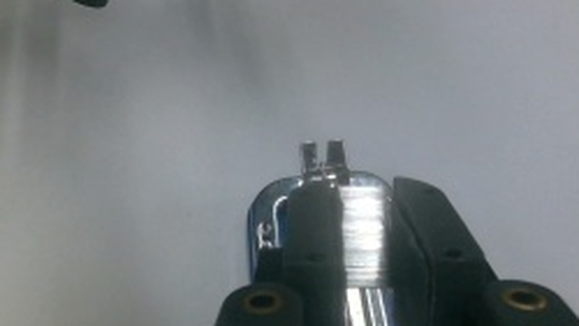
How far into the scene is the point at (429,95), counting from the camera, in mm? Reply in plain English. The point at (429,95) lies at roughly 232 millimeters from the camera.
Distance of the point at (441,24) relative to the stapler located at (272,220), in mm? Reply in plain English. The segment joining the stapler located at (272,220) and the point at (441,24) has a length of 152 millimeters.
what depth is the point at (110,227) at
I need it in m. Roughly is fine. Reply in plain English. Measured from the camera, the point at (110,227) is 0.20 meters away.
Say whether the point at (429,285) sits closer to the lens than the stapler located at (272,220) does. Yes
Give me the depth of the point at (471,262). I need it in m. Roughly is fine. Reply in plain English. The range from the camera to the point at (471,262) is 0.07 meters.
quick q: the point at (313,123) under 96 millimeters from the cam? No
